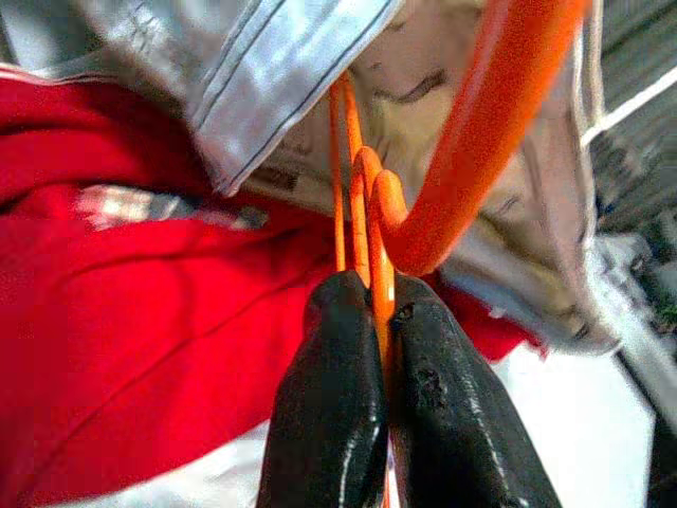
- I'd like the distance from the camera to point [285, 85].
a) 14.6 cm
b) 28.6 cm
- a
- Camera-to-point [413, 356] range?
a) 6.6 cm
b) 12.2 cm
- a
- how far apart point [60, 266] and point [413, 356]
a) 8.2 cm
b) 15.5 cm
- b
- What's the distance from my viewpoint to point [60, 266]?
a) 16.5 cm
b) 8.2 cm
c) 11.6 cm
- a
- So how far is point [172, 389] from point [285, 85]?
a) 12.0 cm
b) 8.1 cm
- a
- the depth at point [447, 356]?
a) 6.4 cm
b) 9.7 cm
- a
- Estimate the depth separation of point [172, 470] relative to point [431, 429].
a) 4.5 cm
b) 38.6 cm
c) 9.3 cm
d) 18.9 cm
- c
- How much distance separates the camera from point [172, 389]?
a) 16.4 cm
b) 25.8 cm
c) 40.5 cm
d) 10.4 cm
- a
